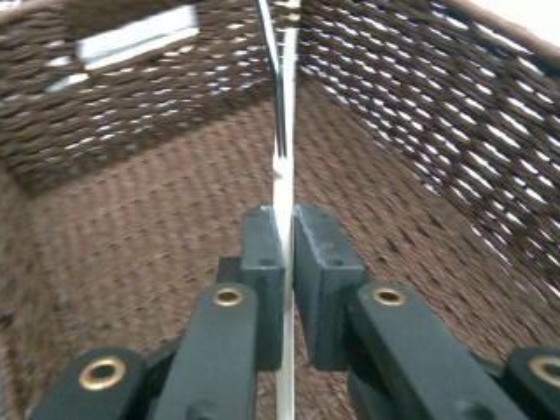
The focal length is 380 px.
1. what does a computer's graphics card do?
it handles the work of drawing images and video for the screen.
2. What's the depth to the woven basket floor seen at column 147, row 230 (centimeters)? Answer in JSON.
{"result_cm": 24.9}
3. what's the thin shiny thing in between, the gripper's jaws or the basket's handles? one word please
jaws
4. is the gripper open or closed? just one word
closed
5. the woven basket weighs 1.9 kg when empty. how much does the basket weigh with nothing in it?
1.9 kg
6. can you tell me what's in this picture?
a dark gripper holds a thin, shiny, pale metal-looking object inside a brown woven basket.
7. Of point column 343, row 111 and point column 135, row 272, which one is farther from the camera? Answer in JSON.
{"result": "point column 343, row 111"}
8. How far into the scene is point column 62, row 193, counting from the camera (centimeters)? Answer in JSON.
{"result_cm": 26.6}
9. What's the as-the-crow-flies distance from the woven basket floor seen at column 147, row 230 to point column 135, row 272 (centimeters)? Answer in JSON.
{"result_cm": 3.0}
